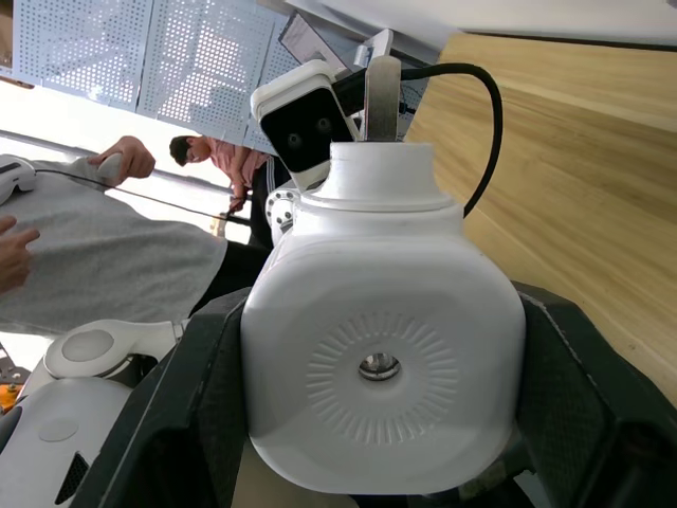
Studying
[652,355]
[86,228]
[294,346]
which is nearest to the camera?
[294,346]

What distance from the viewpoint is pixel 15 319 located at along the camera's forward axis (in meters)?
0.771

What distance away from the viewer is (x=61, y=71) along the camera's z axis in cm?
126.9

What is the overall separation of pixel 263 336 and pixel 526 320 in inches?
2.04

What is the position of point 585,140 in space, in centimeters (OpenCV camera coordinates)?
(22.0, -10.0, 36.4)

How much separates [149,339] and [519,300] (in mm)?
342

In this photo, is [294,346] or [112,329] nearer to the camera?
[294,346]

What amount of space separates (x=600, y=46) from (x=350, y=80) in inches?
12.64

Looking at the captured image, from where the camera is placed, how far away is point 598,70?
36.3 centimetres

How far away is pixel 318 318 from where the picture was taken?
0.076 m

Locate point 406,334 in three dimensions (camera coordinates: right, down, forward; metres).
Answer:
(0.013, 0.016, 0.078)

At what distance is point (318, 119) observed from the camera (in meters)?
0.215

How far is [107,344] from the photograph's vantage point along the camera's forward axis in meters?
0.334

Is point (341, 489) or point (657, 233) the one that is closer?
point (341, 489)

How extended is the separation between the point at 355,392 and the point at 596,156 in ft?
1.193

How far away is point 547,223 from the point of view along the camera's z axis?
1.267ft

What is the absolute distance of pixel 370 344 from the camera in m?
0.079

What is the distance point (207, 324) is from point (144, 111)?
1.524 m

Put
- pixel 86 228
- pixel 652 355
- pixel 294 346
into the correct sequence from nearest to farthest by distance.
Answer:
pixel 294 346 → pixel 652 355 → pixel 86 228

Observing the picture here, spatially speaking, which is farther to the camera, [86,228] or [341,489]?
[86,228]

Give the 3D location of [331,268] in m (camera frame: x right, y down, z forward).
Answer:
(-0.001, 0.003, 0.075)

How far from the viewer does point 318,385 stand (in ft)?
0.267
